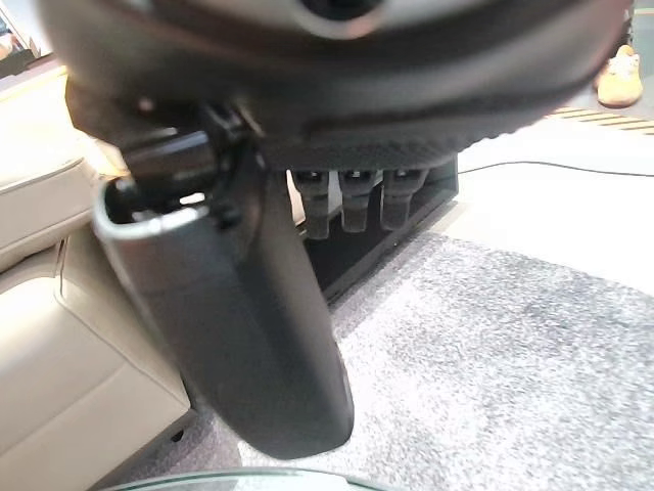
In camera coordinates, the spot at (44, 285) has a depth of 36 cm.
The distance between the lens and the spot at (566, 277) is 53 cm.
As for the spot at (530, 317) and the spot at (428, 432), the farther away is the spot at (530, 317).
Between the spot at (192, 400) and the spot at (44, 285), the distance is 33 cm.
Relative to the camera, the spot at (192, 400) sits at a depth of 57 cm.
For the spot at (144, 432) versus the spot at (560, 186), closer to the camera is the spot at (144, 432).
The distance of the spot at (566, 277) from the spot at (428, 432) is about 36 cm.
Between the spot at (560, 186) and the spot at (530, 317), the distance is 39 cm.
